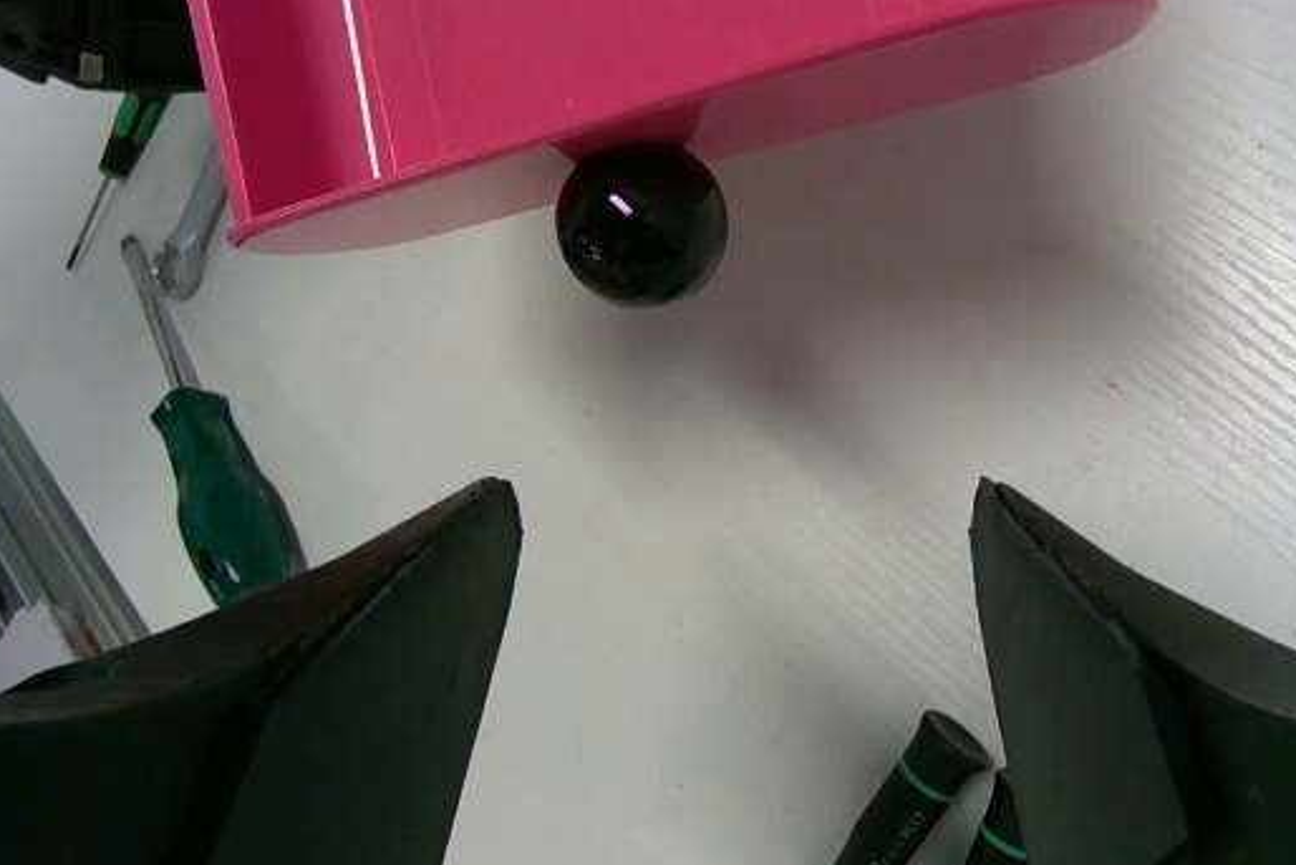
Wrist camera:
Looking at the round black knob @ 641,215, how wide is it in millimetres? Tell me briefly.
Somewhere near 29 millimeters.
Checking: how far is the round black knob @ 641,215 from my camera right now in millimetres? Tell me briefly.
About 164 millimeters.
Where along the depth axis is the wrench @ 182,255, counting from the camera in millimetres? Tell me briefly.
The depth is 413 millimeters.
